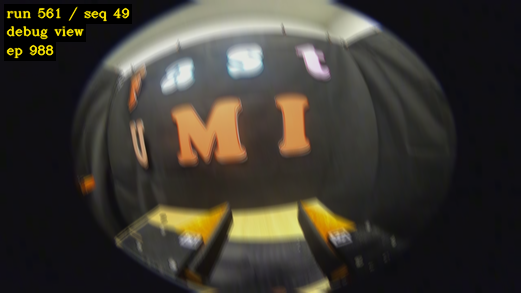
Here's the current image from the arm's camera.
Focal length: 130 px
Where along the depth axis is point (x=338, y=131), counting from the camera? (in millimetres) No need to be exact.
about 649 mm
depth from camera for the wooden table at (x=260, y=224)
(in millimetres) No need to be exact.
about 561 mm
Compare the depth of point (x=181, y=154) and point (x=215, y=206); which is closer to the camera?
point (x=181, y=154)
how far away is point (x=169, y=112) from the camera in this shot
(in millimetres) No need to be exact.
about 503 mm
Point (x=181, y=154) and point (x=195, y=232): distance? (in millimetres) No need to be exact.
about 579 mm
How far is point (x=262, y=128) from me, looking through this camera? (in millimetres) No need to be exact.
about 573 mm
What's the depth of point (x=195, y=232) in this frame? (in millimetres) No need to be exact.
about 75 mm
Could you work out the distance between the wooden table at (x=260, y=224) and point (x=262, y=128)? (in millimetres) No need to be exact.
about 534 mm
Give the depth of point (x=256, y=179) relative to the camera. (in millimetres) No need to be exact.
about 623 mm
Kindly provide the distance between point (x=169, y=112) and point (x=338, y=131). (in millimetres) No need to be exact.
about 916 mm
